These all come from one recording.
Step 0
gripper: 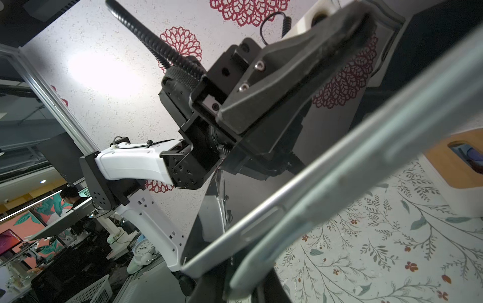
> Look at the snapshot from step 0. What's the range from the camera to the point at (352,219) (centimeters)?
Somewhere near 43.1 centimeters.
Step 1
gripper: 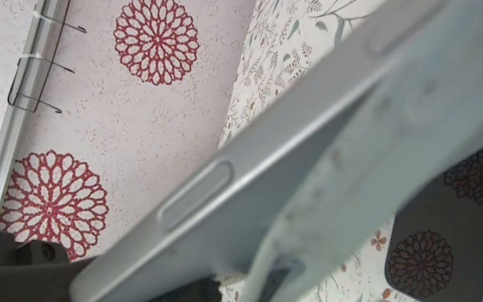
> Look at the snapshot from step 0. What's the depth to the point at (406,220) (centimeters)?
Around 36.0 centimeters.
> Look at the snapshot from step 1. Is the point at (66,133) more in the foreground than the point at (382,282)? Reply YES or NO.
NO
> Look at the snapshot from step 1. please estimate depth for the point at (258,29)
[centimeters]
Roughly 68.6 centimeters.
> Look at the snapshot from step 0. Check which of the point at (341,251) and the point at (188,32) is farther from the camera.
The point at (188,32), it's more distant.
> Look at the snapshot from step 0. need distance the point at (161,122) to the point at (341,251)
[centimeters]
About 69.1 centimeters.
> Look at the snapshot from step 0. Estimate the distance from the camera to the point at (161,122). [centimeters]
Roughly 67.4 centimeters.
